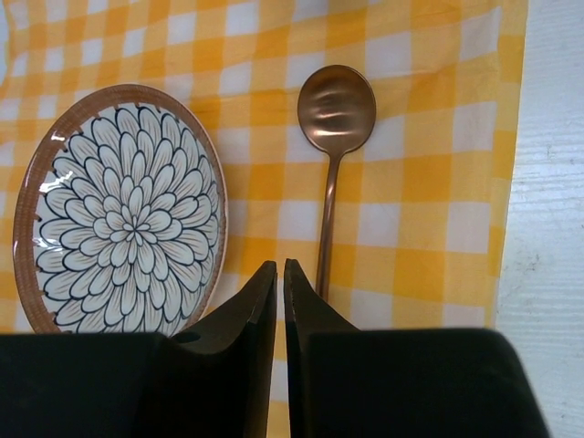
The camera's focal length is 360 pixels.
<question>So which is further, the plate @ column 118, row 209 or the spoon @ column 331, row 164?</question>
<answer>The plate.</answer>
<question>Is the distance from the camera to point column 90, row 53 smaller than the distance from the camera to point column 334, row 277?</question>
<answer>No.</answer>
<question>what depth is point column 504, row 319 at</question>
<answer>7.3 inches.</answer>
